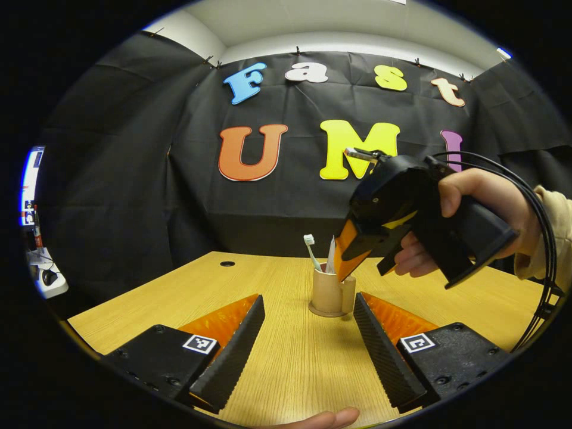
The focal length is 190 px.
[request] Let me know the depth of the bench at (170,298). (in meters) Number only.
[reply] 0.317
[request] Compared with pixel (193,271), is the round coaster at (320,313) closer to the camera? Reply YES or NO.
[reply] YES.
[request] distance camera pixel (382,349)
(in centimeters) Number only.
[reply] 6.5
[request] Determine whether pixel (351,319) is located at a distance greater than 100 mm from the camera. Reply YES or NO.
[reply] YES.
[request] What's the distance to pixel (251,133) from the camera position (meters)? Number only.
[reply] 0.730
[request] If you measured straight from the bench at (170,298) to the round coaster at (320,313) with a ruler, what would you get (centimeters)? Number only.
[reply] 31.4
